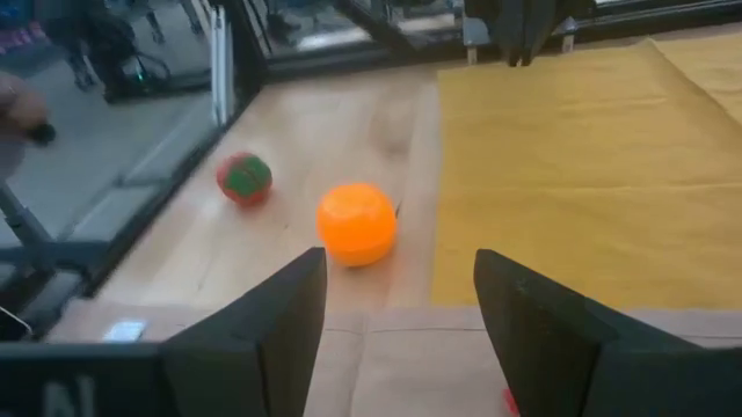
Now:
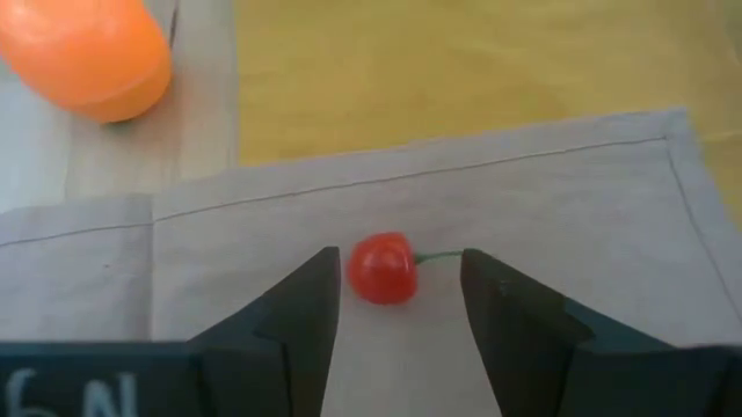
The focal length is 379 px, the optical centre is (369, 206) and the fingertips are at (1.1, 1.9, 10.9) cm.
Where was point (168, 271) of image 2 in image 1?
[370, 368]
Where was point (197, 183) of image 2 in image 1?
[399, 312]
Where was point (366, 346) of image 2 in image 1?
out of view
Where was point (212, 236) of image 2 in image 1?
[404, 350]
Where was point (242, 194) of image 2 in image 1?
[429, 323]
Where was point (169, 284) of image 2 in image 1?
[369, 378]
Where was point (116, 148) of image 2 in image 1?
[351, 282]
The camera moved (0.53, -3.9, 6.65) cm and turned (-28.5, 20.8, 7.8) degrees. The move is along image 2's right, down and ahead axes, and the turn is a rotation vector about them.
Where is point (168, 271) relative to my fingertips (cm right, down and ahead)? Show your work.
Match in image 1: (370, 368)
Lens distortion: small
Without the rotation = (370, 368) rotated by (28.5, -20.8, -7.8) degrees = (239, 180)
Parallax in y = 180 − 271 = -91 px
Pixels from centre = 180 − 206 = -26 px
Depth = (focal length × move down − pixels from centre × move ahead) / parallax = (379 × (-3.9) − (-26) × 6.65) / (-91) = (-1478.1 − (-172.9)) / (-91) = -1305.2 / (-91) = 14.3 cm
Right of the camera = (x − centre x) × depth / focal length = (168 − 369) × 14.3 / 379 = -7.6 cm
Down from the camera = (y − centre y) × depth / focal length = (271 − 206) × 14.3 / 379 = 2.5 cm
Offset = (right, down, depth) − fingertips = (-7.6, 2.5, 14.3) − (1.1, 1.9, 10.9) = (-8.7, 0.6, 3.4) cm
If I closed now, would that point be between the fingertips? no
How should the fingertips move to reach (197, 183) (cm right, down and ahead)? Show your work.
Match in image 1: (399, 312)
Lens distortion: small
Without the rotation = (399, 312) rotated by (28.5, -20.8, -7.8) degrees = (258, 123)
Parallax in x = 258 − 197 = 61 px
Pixels from centre = 258 − 369 = -111 px
Depth = (focal length × move right − pixels from centre × move ahead) / parallax = (379 × 0.53 − (-111) × 6.65) / 61 = (200.87 − (-738.15)) / 61 = 939.02 / 61 = 15.4 cm
Right of the camera = (x − centre x) × depth / focal length = (197 − 369) × 15.4 / 379 = -7.0 cm
Down from the camera = (y − centre y) × depth / focal length = (183 − 206) × 15.4 / 379 = -0.9 cm
Offset = (right, down, depth) − fingertips = (-7.0, -0.9, 15.4) − (1.1, 1.9, 10.9) = (-8.1, -2.8, 4.5) cm
If I closed now, would that point be between the fingertips? no
